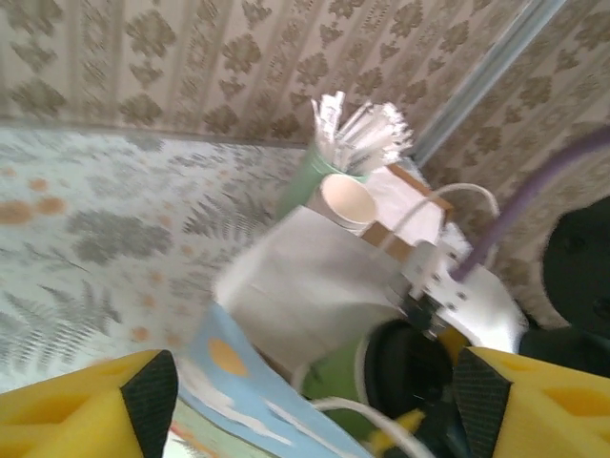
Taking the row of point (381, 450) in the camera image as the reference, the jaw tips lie above it.
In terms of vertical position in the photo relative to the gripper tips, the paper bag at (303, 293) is further up.
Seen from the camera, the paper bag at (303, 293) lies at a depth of 32.0 centimetres.
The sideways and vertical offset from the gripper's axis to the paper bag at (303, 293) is 0.7 centimetres to the left and 11.7 centimetres down.
